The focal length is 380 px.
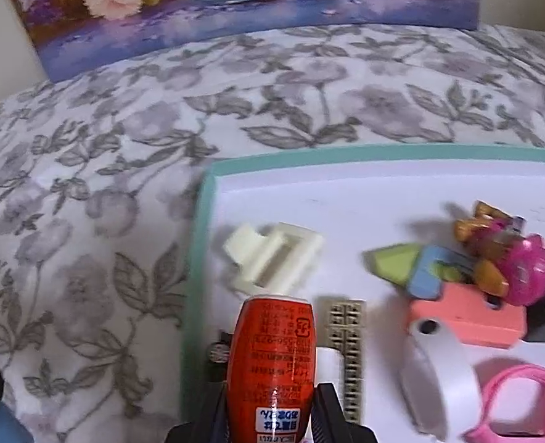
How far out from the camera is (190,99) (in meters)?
0.35

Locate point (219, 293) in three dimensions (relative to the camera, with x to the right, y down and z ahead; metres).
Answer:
(-0.033, 0.045, 0.235)

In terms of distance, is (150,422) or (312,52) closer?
(150,422)

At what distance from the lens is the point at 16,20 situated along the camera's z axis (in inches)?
17.03

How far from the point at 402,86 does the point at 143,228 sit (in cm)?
26.2

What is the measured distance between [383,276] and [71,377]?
0.22 metres

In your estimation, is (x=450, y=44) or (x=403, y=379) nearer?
(x=403, y=379)

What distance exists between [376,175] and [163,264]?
16.4 cm

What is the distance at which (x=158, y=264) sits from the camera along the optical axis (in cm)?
25.9

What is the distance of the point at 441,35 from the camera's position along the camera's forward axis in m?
0.38

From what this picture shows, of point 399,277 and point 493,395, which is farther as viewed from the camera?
point 399,277

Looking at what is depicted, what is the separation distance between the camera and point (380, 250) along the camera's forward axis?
223 millimetres

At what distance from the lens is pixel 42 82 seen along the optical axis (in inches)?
19.77

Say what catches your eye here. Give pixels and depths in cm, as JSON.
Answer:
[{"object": "cream clip", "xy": [273, 255], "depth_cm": 21.6}, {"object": "red bottle", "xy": [273, 366], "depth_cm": 10.3}]

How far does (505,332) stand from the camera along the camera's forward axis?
172 mm

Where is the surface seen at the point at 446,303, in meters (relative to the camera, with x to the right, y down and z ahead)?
(0.095, 0.041, 0.187)

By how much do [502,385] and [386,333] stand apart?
7.5 centimetres

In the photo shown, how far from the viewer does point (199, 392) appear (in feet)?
0.61
